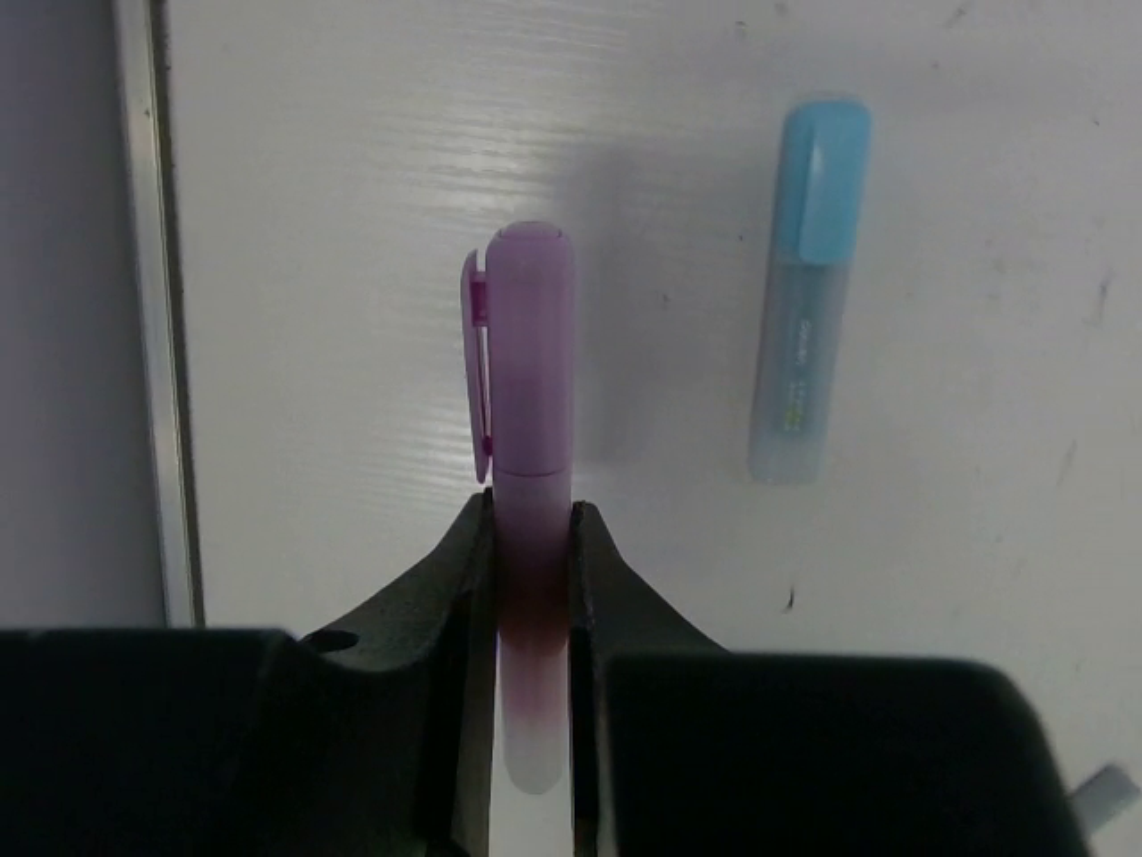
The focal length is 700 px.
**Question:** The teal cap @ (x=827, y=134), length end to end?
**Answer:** 46 millimeters

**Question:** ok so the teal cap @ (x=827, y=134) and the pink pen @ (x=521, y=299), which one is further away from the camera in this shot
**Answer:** The teal cap

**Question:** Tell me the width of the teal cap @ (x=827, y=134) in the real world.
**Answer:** 24 millimeters

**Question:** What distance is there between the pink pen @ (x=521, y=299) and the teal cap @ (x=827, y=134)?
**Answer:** 131 millimeters

